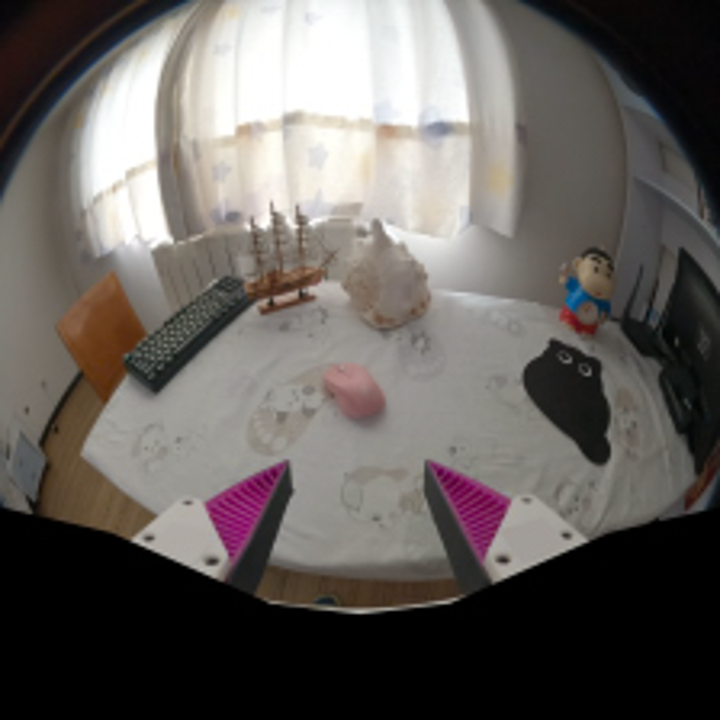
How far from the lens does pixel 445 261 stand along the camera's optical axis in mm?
833

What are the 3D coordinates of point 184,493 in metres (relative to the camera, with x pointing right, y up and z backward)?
(-0.234, -0.180, -0.287)

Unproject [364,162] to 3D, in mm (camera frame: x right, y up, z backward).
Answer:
(13, 570, -670)

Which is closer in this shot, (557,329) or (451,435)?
(451,435)

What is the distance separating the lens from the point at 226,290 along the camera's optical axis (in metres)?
0.606

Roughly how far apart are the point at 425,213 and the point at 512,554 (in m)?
0.754

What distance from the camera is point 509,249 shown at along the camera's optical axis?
0.752 m

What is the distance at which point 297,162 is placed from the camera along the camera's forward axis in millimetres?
612

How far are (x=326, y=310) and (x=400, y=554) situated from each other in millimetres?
490

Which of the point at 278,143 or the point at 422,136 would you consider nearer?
the point at 422,136

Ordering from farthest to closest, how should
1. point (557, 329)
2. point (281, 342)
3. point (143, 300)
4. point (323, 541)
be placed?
point (143, 300)
point (557, 329)
point (281, 342)
point (323, 541)

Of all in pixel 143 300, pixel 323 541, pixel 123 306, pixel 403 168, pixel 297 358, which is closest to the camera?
pixel 323 541

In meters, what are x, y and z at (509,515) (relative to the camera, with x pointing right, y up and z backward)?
(0.058, -0.061, -0.085)

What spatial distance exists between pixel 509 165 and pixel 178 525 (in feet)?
2.840

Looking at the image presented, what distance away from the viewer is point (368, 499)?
0.307 m

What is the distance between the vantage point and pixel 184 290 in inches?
37.79

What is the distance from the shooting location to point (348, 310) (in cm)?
60.4

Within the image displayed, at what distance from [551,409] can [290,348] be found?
478mm

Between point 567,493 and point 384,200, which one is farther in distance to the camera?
point 384,200

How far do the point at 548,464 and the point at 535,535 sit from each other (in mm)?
344

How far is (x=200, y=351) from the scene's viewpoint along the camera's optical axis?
19.57 inches

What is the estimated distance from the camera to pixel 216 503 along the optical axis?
98mm

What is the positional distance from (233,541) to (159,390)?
1.524 ft
